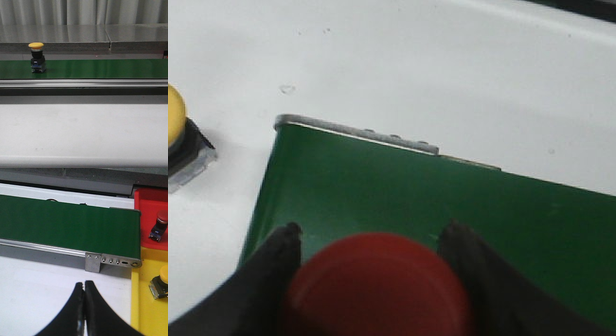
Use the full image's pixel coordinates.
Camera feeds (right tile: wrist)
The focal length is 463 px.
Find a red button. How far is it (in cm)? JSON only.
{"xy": [377, 319], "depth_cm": 9.2}
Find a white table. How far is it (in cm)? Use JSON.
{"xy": [444, 59], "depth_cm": 32.4}
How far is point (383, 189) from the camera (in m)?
0.217
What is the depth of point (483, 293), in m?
0.093
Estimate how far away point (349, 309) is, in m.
0.093
